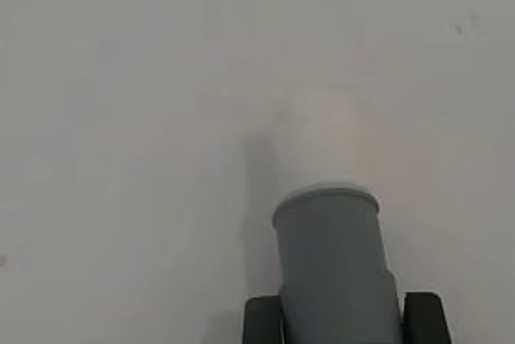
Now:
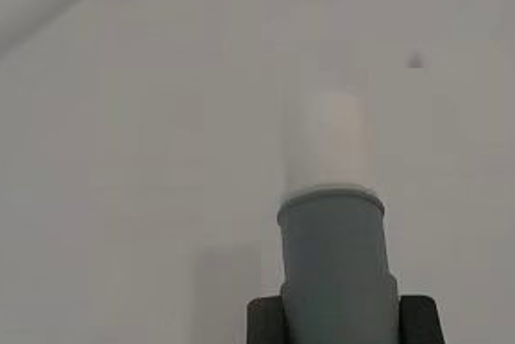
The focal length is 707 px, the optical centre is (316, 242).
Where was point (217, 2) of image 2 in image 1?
out of view
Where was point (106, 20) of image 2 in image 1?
out of view
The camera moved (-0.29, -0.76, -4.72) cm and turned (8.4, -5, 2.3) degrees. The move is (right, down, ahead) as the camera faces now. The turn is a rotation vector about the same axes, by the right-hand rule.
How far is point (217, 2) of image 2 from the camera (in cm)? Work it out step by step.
Same point in image 1: out of view, so can't triangulate
Depth ≈ 26.1 cm
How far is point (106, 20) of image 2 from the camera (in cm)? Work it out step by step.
Same point in image 1: out of view, so can't triangulate
Depth ≈ 26.4 cm
